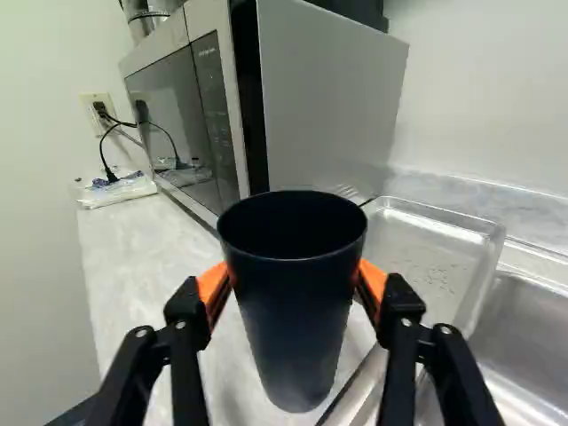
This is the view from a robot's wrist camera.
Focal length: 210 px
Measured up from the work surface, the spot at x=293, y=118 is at 8.1 inches.
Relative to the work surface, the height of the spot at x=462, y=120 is 7.4 inches.
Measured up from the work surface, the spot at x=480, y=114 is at 7.9 inches.
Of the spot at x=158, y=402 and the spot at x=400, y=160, the spot at x=158, y=402 is lower.
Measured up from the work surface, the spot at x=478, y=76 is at 10.3 inches.
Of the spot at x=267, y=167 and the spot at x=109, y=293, the spot at x=267, y=167 is higher.
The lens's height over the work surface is 8.7 inches.
